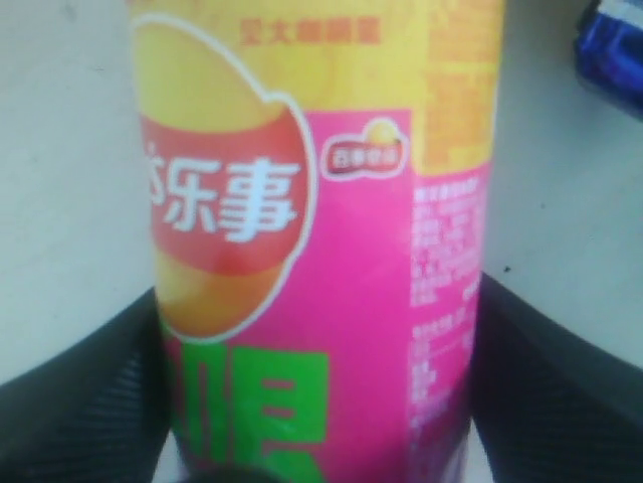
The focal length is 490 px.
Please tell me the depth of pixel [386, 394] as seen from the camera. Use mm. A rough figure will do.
81 millimetres

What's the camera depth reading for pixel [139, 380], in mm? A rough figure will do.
89 millimetres

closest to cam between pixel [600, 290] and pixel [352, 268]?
pixel [352, 268]

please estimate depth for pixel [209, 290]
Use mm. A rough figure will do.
79 millimetres

